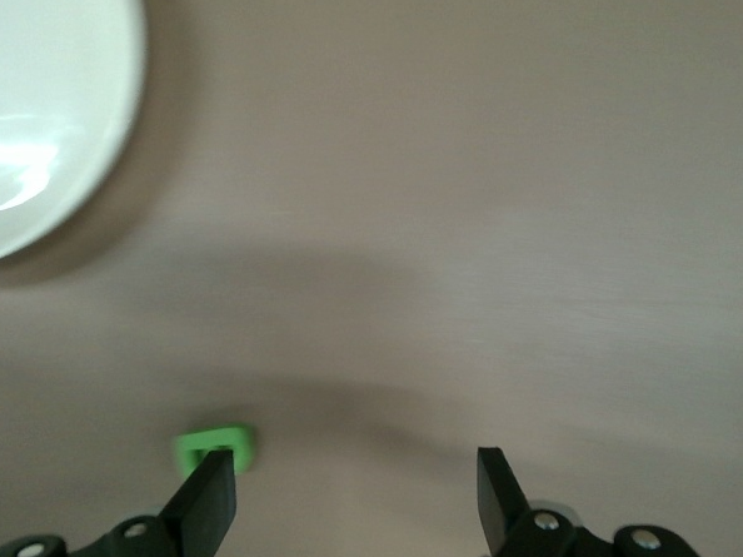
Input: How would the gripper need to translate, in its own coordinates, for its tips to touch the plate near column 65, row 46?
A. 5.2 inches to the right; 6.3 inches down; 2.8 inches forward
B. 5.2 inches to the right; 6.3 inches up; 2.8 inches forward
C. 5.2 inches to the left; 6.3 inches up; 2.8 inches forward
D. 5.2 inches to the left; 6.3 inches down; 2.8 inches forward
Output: C. 5.2 inches to the left; 6.3 inches up; 2.8 inches forward
